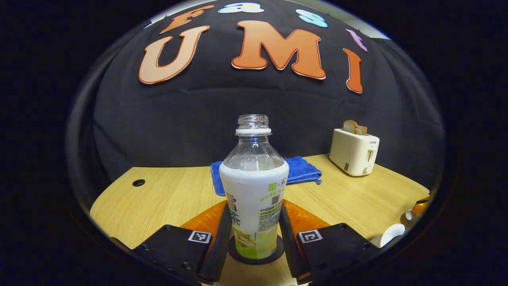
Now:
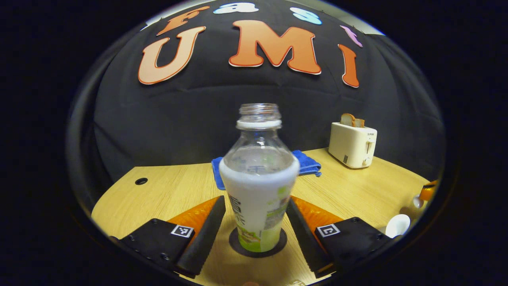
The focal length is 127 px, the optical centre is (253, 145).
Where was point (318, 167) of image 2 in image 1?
[319, 174]
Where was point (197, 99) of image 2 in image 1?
[198, 101]
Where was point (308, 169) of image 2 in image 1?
[308, 176]
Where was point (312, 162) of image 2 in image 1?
[313, 169]
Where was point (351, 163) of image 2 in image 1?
[352, 170]
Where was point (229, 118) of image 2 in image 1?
[229, 121]
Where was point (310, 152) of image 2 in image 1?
[311, 158]
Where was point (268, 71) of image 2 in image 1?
[271, 74]
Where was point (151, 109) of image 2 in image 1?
[151, 110]
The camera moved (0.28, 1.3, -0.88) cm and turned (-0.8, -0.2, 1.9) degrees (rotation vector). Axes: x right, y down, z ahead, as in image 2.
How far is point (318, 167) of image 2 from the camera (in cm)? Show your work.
Same point in image 1: (319, 174)
Lens distortion: too large to triangulate
Depth by eye ≈ 37.0 cm
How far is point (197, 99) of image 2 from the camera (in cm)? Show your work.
Same point in image 1: (198, 101)
Lens distortion: too large to triangulate
Depth by eye ≈ 38.0 cm
